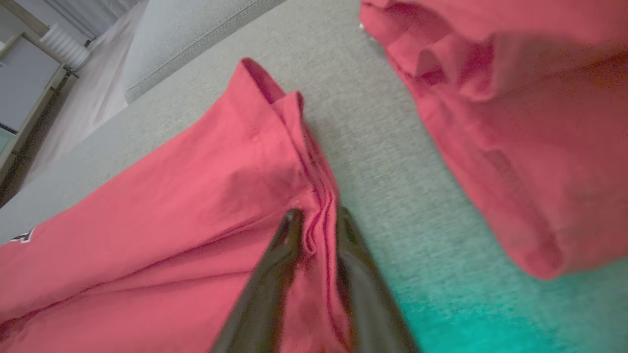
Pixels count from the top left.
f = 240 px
Input: How far away does point [196, 234] sit from the point where this was shot? Answer in cm.
Output: 10.8 centimetres
Input: Compared with point [168, 107], is point [198, 41] closer to the camera?
Output: no
Input: At what distance from the camera does point [449, 112] appear? Answer in cm.
Output: 8.6 centimetres
Input: Length of the straight line joining point [168, 107] and point [449, 112]? Answer in cm.
Output: 21.2 centimetres
Input: From where this photo was taken, how far away is point [410, 306]? Answer in cm.
Output: 7.7 centimetres
Input: Distance, point [100, 324] to point [274, 115]? Answer in cm.
Output: 13.8 centimetres
Input: Distance of point [100, 324] from camera < 20 centimetres?
Output: yes
Input: How far into the scene is point [274, 115], counting from the camera? Answer in cm.
Output: 11.2 centimetres
